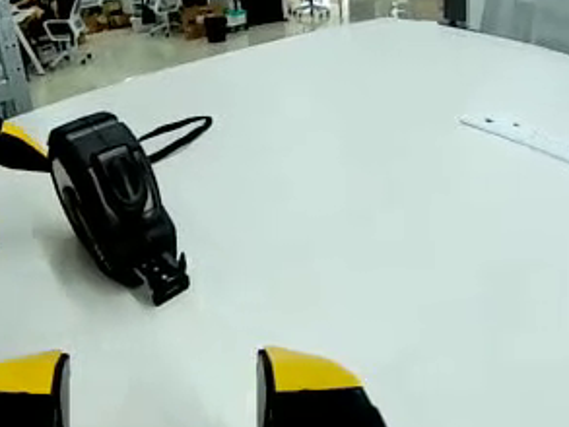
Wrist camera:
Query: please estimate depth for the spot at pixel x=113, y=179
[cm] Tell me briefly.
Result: 18.8 centimeters.
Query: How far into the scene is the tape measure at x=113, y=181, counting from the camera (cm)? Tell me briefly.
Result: Maybe 18.8 centimeters.
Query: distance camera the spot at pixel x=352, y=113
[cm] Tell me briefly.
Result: Somewhere near 41.9 centimeters.
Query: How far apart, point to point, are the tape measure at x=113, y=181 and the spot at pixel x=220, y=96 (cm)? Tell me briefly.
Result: It comes to 32.0 centimeters.
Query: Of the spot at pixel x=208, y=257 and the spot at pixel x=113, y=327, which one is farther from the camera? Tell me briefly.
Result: The spot at pixel x=208, y=257, I'd say.
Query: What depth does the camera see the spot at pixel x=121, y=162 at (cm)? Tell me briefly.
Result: Maybe 19.1 centimeters.
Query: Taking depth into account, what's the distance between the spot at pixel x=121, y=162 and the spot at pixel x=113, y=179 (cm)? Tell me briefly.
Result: roughly 1.0 centimeters
